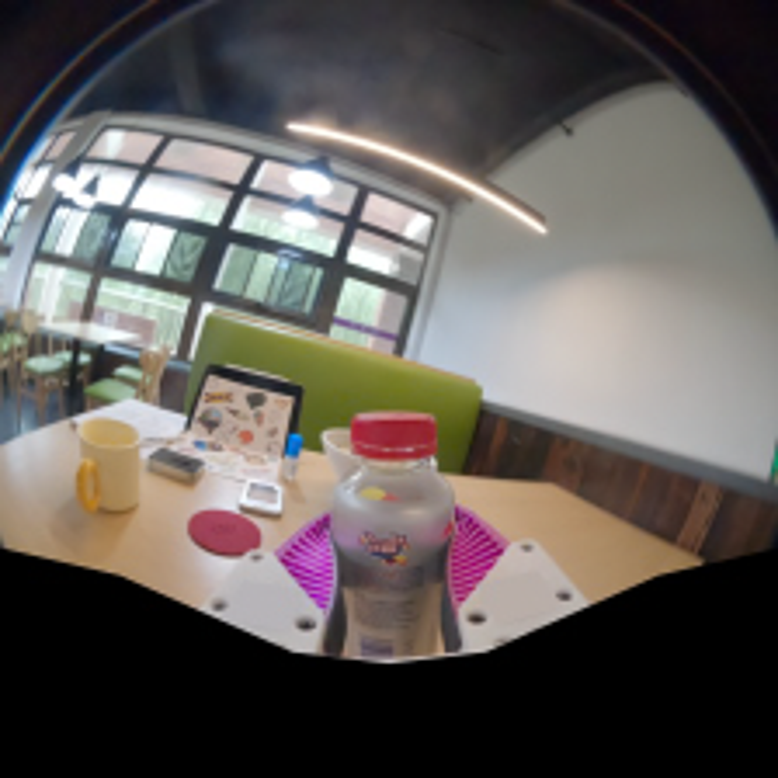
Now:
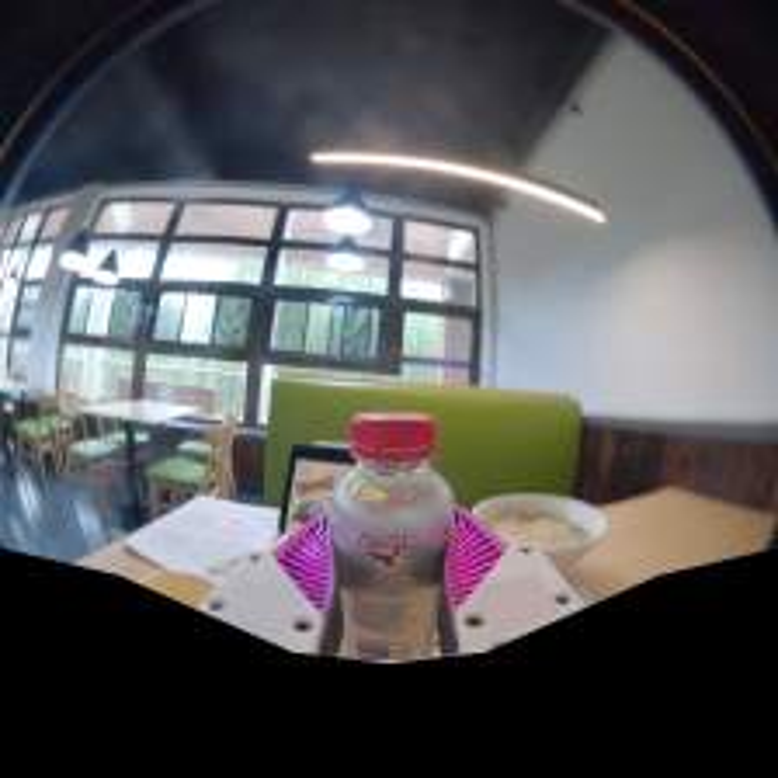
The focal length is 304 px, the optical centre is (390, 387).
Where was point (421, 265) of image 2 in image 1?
[374, 236]
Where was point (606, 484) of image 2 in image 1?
[493, 465]
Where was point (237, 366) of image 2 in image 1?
[180, 301]
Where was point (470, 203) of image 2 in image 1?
[436, 191]
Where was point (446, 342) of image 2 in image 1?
[381, 312]
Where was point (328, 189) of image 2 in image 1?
[305, 148]
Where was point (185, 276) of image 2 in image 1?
[153, 207]
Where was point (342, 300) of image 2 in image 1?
[289, 254]
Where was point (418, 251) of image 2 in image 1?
[374, 223]
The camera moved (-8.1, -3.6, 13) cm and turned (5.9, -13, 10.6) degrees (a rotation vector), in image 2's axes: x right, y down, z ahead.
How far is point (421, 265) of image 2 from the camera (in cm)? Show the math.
Match in image 1: (374, 236)
Lens distortion: too large to triangulate
Estimated depth ~ 300.3 cm
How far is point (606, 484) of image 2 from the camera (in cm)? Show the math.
Match in image 1: (493, 465)
Lens distortion: too large to triangulate
Estimated depth ~ 91.1 cm
